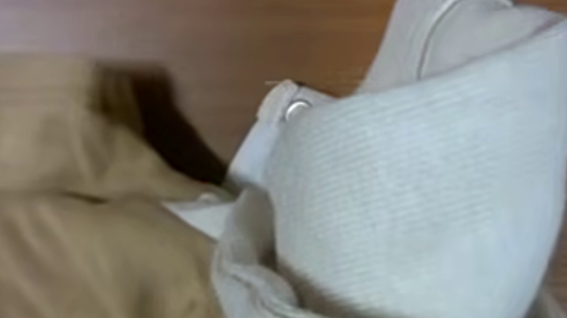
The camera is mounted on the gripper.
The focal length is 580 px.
The spot at pixel [470, 113] and the spot at pixel [308, 22]: which of them is farther from the lens?
Answer: spot at pixel [308, 22]
